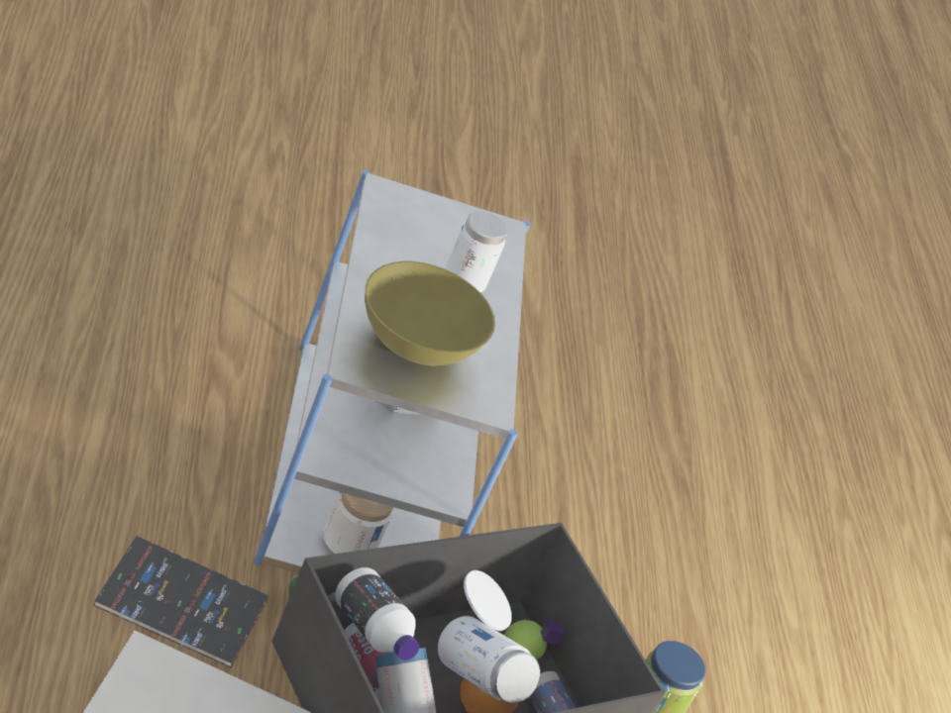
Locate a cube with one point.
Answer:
(552, 632)

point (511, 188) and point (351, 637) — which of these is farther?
point (511, 188)

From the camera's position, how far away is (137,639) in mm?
2312

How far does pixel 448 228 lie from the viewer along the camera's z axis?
263.7 centimetres

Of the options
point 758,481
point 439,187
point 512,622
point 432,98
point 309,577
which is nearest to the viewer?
point 309,577

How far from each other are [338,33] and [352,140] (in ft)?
1.222

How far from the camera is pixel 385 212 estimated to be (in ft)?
8.580

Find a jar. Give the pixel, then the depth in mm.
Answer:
(488, 660), 2295 mm

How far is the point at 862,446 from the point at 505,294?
93.6 centimetres

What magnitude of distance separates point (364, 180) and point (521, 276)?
0.281 m

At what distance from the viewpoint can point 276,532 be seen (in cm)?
255.5

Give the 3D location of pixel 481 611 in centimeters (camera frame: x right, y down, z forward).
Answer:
(0.8, 33.6, 238.3)

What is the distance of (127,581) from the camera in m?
2.406

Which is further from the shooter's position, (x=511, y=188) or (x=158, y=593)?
(x=511, y=188)

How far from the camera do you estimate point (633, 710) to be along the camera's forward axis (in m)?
2.349

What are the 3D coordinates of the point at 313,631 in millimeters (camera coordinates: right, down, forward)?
(-207, 352, 2314)

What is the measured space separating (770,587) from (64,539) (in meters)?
1.097

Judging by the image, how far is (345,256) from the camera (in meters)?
3.111

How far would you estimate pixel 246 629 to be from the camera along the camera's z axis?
2.413 metres
